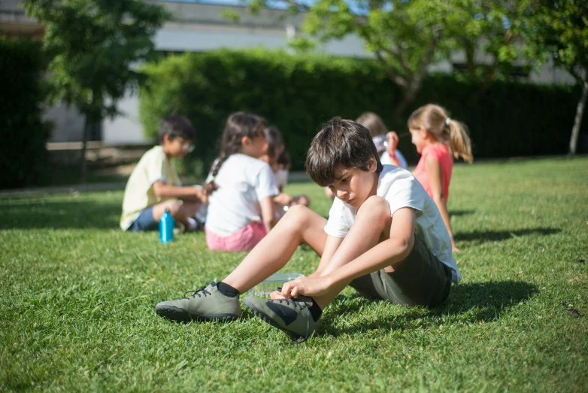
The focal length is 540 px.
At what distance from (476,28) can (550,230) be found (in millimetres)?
11600

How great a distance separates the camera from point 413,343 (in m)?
2.65

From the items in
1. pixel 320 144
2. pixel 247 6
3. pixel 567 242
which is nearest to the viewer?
pixel 320 144

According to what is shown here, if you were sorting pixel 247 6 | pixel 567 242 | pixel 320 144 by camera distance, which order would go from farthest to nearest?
pixel 247 6 > pixel 567 242 > pixel 320 144

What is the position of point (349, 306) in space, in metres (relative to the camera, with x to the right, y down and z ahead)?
(0.33, 0.67, 3.27)

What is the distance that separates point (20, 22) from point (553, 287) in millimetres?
15654

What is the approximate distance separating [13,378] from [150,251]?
106 inches

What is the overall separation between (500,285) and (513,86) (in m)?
18.9

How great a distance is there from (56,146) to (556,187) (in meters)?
13.0

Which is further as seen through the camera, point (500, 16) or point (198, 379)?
point (500, 16)

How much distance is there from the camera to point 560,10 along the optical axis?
6.50 meters

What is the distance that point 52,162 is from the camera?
13250mm

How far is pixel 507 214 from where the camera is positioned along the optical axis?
254 inches

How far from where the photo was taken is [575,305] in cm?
306

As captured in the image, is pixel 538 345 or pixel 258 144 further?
pixel 258 144

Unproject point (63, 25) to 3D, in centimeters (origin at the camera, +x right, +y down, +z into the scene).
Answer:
(-482, -356, 1131)

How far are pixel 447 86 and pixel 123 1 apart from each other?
1149 centimetres

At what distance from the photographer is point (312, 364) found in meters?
2.45

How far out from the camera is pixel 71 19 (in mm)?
11273

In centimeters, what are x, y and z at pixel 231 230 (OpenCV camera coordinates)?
(-56, 30, 488)

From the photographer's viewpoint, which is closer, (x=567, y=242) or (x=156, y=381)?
(x=156, y=381)

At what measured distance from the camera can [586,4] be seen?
583 cm

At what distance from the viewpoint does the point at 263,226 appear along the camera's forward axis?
16.3ft
